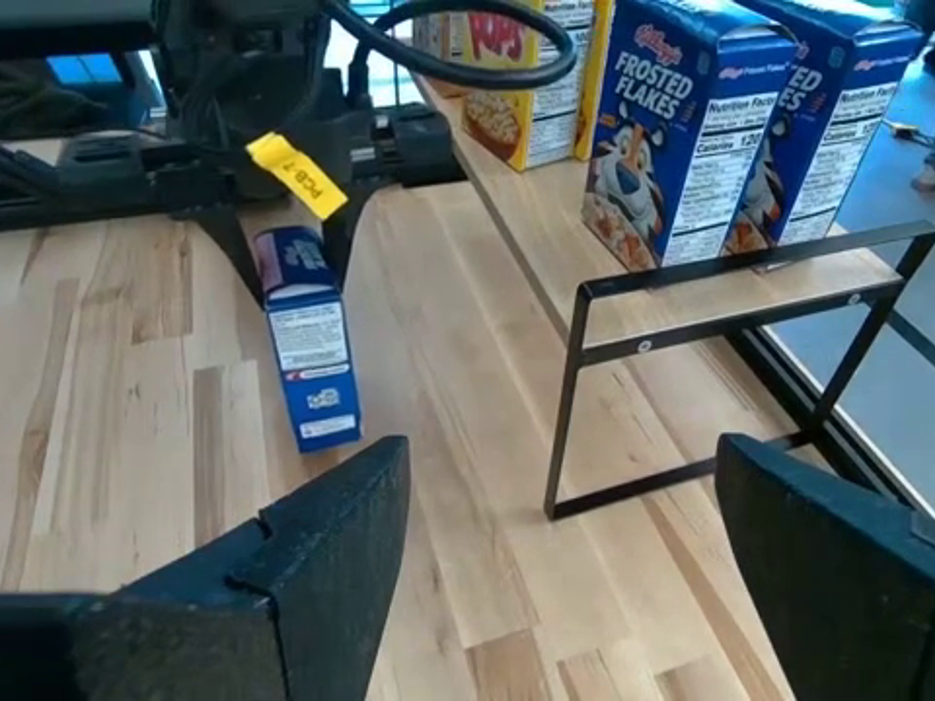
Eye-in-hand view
> Give me the range from the camera to the blue cereal box seen at x=306, y=318.
1: 34 cm 2: 18 cm
1
> In gripper-forward terms, how far away is the black frame bar seen at x=807, y=402 from the tips?
1: 32 cm 2: 56 cm
1
> Which way should I jog the tool to line it up with the blue cereal box seen at x=306, y=318, left or right?
1: left 2: right
1
